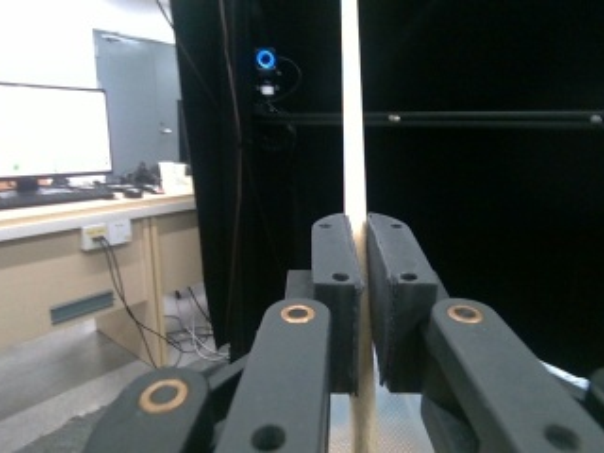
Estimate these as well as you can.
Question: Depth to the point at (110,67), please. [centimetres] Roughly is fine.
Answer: 409 cm

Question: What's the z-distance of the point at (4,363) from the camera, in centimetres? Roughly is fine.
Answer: 176 cm

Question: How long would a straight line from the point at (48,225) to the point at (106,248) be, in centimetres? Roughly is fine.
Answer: 21 cm

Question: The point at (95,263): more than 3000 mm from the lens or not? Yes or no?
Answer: No

